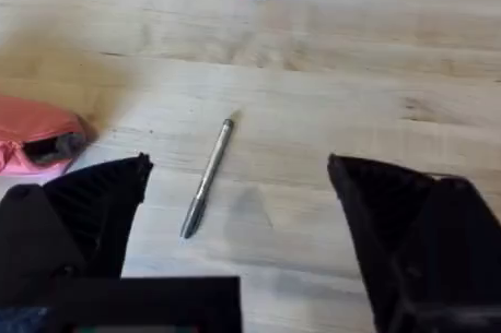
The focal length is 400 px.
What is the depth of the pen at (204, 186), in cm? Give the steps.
True size ~ 15.0 cm
Endpoints: (186, 238), (232, 114)
Size in pixels = sqrt((232 - 186)**2 + (238 - 114)**2) = 132 px
Depth = focal length * true size / size in pixels = 400 * 15.0 / 132 = 45.5 cm
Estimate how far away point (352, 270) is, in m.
0.422
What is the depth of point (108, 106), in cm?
48.9
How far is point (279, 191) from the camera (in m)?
0.447
